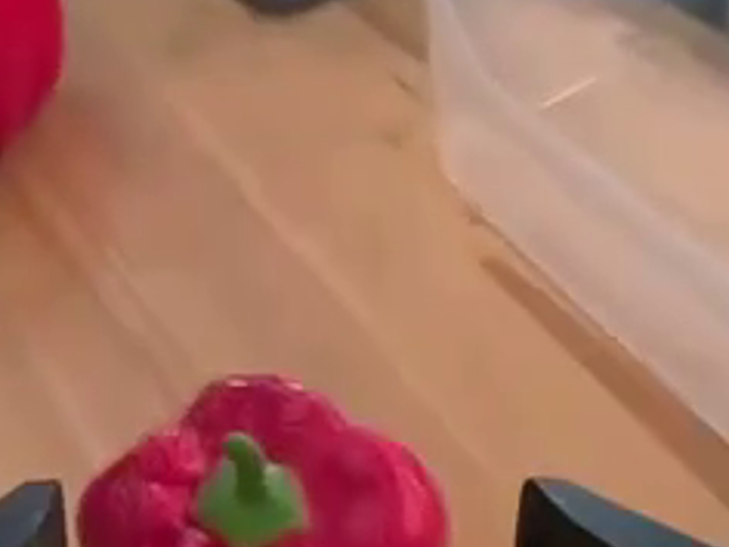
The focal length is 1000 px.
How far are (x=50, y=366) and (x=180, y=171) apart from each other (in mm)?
92

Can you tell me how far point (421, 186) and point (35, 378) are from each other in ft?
0.472

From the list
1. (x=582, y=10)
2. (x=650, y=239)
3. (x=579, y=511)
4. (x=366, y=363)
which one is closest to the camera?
(x=579, y=511)

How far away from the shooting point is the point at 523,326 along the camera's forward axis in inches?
12.17

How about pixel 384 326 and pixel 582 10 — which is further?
pixel 582 10

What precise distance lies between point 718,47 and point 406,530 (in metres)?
0.263

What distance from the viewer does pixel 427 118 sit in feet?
1.226

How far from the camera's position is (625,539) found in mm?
90

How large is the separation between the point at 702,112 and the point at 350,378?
16.1 cm

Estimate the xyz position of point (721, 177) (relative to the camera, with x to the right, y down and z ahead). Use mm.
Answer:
(113, -30, 345)

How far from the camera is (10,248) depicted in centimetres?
33.3

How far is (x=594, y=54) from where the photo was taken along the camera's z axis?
392 millimetres

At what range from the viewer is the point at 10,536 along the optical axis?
82 mm

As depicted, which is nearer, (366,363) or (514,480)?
(514,480)

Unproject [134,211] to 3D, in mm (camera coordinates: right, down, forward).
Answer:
(-81, -21, 344)

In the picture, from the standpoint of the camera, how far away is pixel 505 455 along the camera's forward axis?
280 millimetres

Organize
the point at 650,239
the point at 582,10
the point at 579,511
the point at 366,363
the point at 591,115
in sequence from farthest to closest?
the point at 582,10 > the point at 591,115 > the point at 366,363 > the point at 650,239 > the point at 579,511

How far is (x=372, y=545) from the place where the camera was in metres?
0.189

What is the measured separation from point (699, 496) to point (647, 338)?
0.143ft

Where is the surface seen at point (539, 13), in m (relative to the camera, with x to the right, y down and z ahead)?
(0.065, -0.099, 0.409)

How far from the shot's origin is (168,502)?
0.629 ft

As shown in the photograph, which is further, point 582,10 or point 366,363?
point 582,10

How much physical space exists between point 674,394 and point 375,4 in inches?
8.26
